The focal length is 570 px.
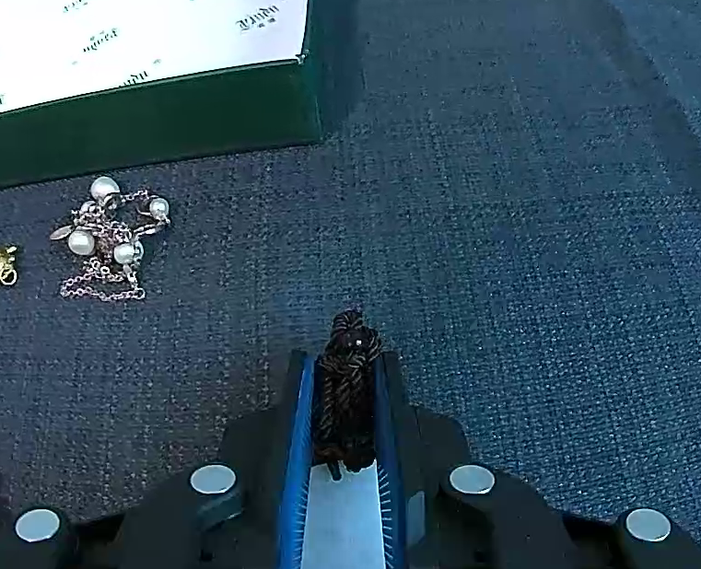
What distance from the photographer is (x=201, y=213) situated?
6.53 inches

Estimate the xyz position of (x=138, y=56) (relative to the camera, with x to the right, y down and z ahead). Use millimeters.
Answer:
(-86, -91, 205)

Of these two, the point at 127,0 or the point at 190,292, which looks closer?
the point at 190,292

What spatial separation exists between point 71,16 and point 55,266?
0.151m

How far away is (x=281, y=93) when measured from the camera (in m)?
0.153

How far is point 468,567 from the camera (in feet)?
0.221

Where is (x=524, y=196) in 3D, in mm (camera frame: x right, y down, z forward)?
(51, -25, 159)

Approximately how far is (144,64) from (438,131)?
0.393 ft

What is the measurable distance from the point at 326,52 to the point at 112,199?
0.095m

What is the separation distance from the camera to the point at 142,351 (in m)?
0.145

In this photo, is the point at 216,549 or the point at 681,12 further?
the point at 681,12

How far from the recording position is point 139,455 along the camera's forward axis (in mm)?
131

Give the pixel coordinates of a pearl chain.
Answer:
[110,236]

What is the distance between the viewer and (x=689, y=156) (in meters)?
0.162

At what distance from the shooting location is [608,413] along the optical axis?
0.127 metres

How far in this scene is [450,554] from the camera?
0.070 meters

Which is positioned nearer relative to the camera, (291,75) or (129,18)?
(291,75)

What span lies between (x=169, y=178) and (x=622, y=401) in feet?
0.486
